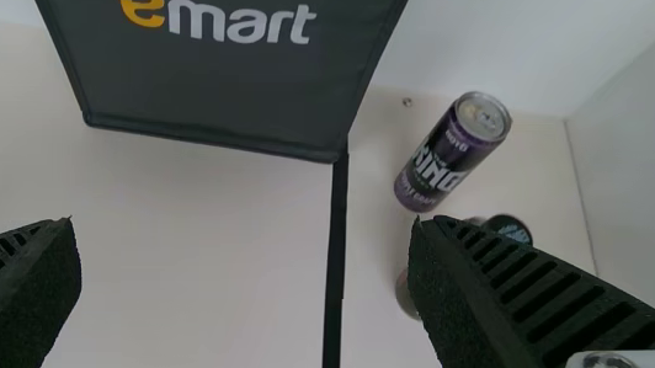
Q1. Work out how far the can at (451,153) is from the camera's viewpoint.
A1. 0.455 m

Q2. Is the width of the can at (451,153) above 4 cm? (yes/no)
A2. yes

